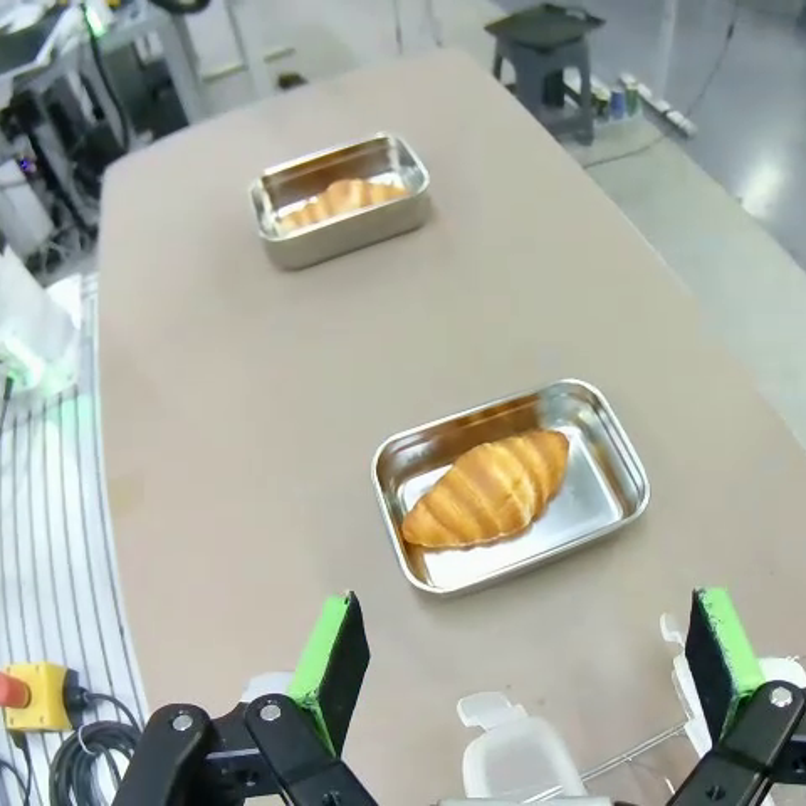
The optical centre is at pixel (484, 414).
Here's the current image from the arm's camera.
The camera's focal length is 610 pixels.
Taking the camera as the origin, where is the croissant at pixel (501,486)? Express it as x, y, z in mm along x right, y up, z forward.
(13, -49, 435)

